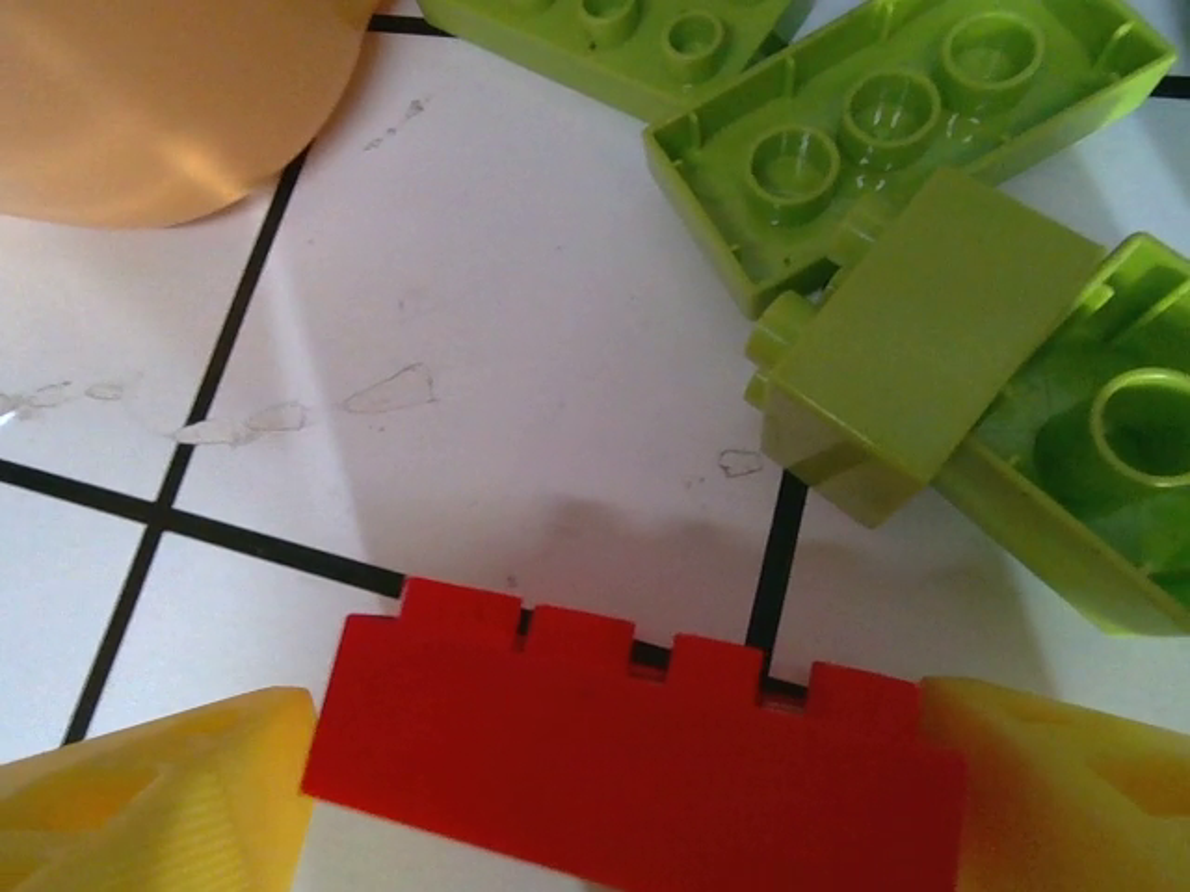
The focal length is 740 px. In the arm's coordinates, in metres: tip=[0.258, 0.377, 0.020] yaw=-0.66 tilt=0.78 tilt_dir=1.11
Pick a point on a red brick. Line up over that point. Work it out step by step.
Red brick: pixel (633, 783)
Going straight down, the gripper lands at: (610, 724)
Offset right in the image ≈ 0.006 m
Offset up in the image ≈ -0.004 m
Image right, in the arm's axes = (cos(yaw), sin(yaw)) = (cos(-0.66), sin(-0.66)) = (0.790, -0.613)
Image up, in the arm's axes = (-sin(yaw), cos(yaw)) = (0.613, 0.790)
Move = offset right × image right + offset up × image up = 0.006 × (0.790, -0.613) + (-0.004) × (0.613, 0.790) = (0.002, -0.007) m
Target = tip + move = (0.258, 0.377) + (0.002, -0.007) = (0.260, 0.370) m
Distance to move = √(0.002² + (-0.007)²) = 0.007 m
Lined up already (within 0.02 m)? 0.007 < 0.02, so yes
